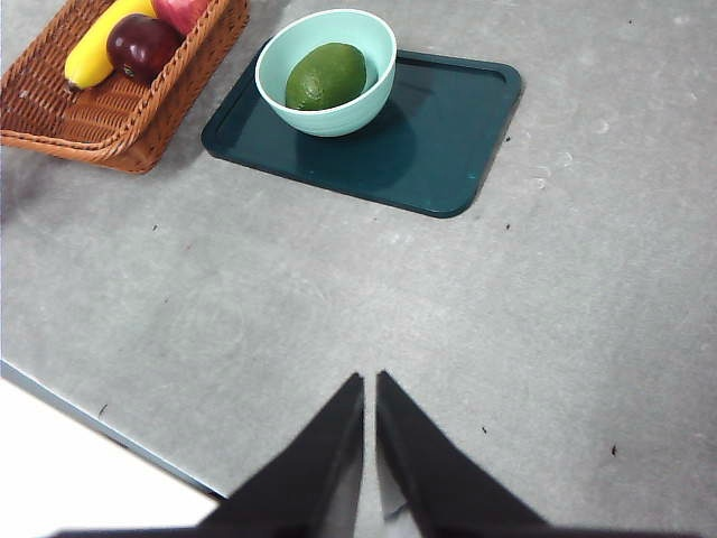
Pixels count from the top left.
Question: From the camera, how far is the spot at pixel (537, 130)?
Answer: Roughly 416 millimetres from the viewpoint.

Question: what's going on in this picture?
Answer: a gripper's dark fingers reach in over a gray table that has a mint bowl with a green avocado in it on a dark tray, next to a woven basket of fruit.

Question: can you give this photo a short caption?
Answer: fruit on a gray tabletop

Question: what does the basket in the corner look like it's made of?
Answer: brown woven wicker

